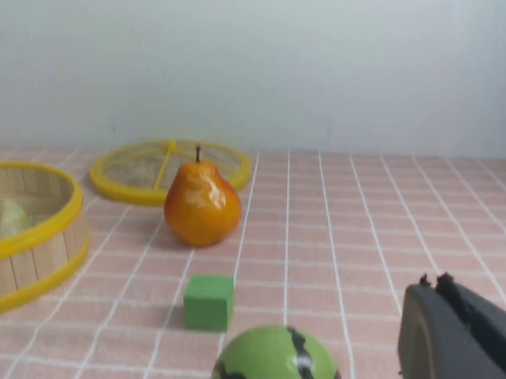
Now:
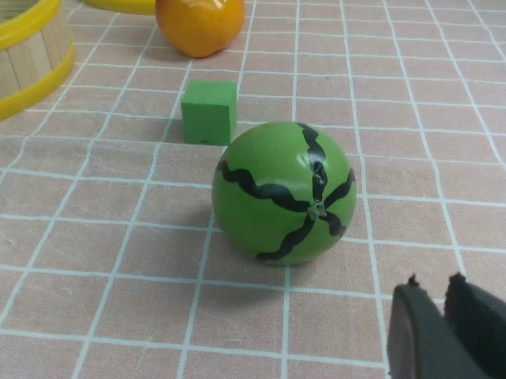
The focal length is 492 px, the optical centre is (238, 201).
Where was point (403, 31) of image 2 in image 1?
[380, 223]
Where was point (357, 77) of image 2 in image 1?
[341, 267]
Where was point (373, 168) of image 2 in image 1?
[360, 357]
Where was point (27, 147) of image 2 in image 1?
[39, 335]
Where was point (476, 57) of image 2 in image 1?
[448, 249]
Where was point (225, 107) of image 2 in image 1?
[223, 299]
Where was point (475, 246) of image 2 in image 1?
out of view
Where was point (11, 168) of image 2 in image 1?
[23, 356]
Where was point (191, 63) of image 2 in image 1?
[193, 251]
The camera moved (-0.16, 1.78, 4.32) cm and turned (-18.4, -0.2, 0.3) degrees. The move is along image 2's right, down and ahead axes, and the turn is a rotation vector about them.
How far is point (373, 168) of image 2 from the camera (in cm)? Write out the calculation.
Same point in image 1: (360, 357)
Lens distortion: small
With the camera's turn undone = (360, 357) rotated by (18.4, 0.2, -0.3) degrees = (356, 194)
Disparity in y = 194 − 168 = 26 px
Pixels from centre = 194 − 201 = -7 px
Depth = (focal length × move down − pixels from centre × move ahead) / disparity = (492 × 1.78 − (-7) × 4.32) / 26 = (875.76 − (-30.24)) / 26 = 906 / 26 = 34.8 cm
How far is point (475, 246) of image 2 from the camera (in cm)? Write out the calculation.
Same point in image 1: out of view, so can't triangulate
Estimated depth ≈ 28.8 cm
